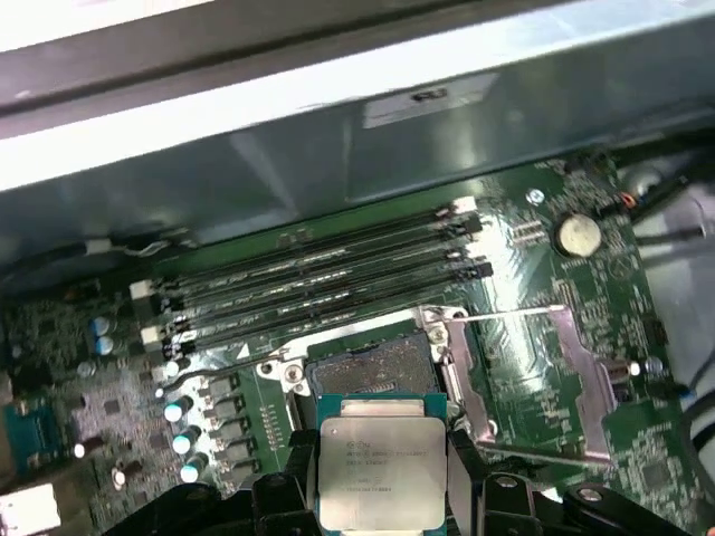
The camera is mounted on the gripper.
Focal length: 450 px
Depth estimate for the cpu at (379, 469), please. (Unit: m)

0.150 m

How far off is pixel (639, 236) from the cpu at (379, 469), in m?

0.185 m

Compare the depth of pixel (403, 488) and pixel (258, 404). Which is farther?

pixel (258, 404)

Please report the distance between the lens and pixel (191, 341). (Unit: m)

0.205 m

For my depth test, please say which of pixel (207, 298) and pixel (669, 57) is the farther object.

pixel (207, 298)

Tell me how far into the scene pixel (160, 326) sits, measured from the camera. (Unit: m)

0.194 m

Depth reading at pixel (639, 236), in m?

0.232 m

